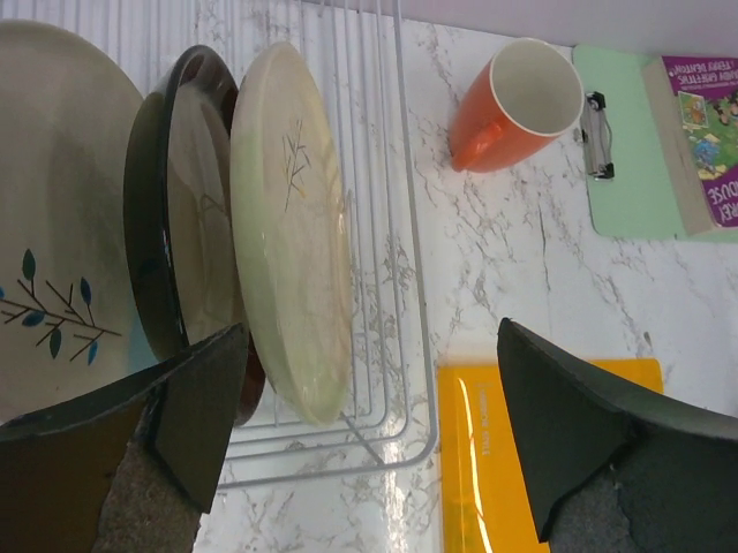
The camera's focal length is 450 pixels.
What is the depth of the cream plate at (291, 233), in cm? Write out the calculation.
Real size ≈ 17.4 cm
Edge pixels: (273, 46), (307, 421)
Size in pixels = √((307 − 273)² + (421 − 46)²) = 377 px
Distance = focal length × real size / size in pixels = 450 × 17.4 / 377 = 20.8 cm
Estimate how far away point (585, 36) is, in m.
0.48
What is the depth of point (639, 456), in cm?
6.8
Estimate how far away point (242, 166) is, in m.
0.17
